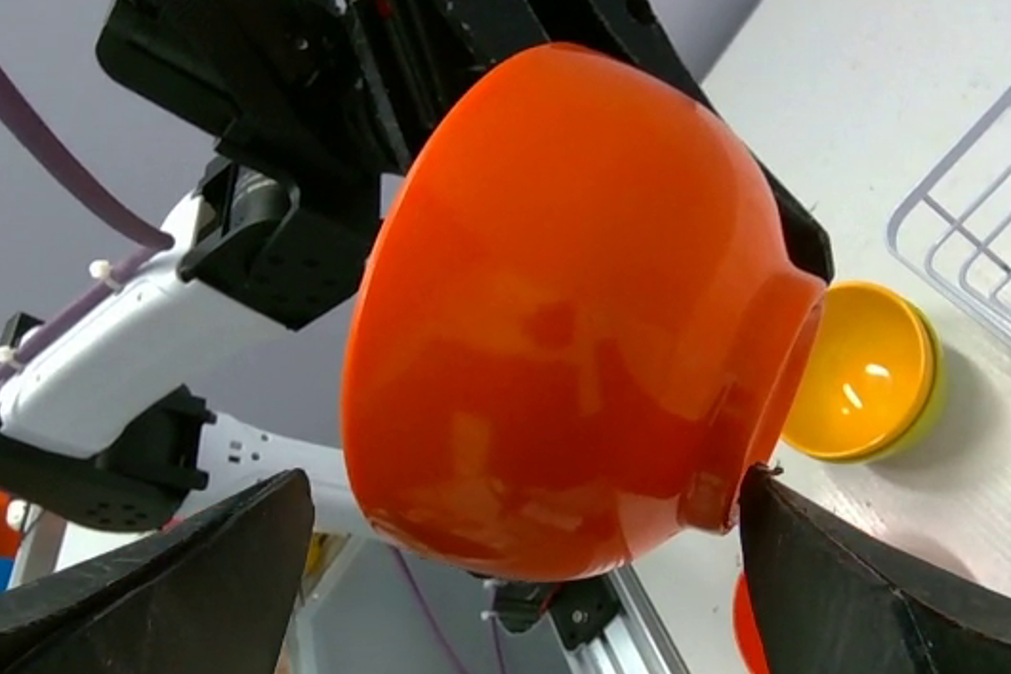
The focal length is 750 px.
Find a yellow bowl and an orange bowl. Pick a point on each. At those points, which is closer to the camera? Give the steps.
Yellow bowl: at (870, 394), depth: about 48.4 cm
Orange bowl: at (586, 317), depth: about 11.0 cm
Compare the depths: 11.0 < 48.4
Closer: orange bowl
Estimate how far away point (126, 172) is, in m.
0.682
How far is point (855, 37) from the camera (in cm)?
61.0
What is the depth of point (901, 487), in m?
0.477
